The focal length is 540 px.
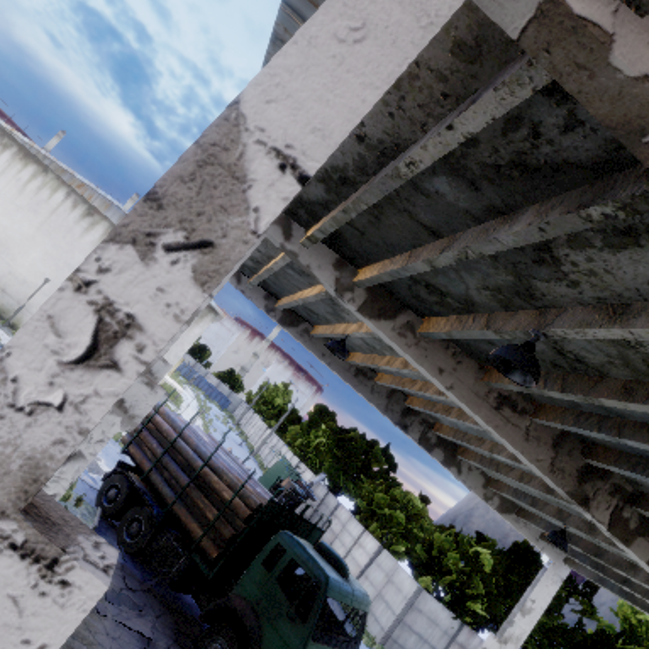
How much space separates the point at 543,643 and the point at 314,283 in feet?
97.2

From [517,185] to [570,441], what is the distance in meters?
6.14

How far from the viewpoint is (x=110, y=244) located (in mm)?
1735

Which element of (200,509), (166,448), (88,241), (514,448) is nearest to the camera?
(514,448)

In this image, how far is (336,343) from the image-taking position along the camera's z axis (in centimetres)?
1183

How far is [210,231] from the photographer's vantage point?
1823 millimetres

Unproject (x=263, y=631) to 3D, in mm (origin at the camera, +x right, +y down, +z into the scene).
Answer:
(-1439, 6777, 12390)

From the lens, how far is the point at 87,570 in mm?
1707

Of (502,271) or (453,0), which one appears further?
(502,271)

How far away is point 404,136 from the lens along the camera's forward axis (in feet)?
14.9

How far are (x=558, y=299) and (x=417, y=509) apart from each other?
35.5 m

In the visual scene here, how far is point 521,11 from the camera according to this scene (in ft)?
7.69

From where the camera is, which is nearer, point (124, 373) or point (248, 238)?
point (124, 373)

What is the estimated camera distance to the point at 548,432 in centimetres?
905

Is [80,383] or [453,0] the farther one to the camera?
[453,0]

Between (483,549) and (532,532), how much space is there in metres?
15.6

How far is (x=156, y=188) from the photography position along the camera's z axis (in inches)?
69.9

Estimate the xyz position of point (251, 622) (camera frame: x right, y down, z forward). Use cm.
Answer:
(-172, 668, 1252)

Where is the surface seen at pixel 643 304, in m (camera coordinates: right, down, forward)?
(2.56, -0.19, 4.71)

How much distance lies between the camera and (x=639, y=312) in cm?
467

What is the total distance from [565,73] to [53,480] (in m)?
7.36

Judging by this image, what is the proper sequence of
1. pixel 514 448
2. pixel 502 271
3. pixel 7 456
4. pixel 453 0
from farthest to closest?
1. pixel 514 448
2. pixel 502 271
3. pixel 453 0
4. pixel 7 456

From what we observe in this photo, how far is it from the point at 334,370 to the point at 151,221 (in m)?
13.8
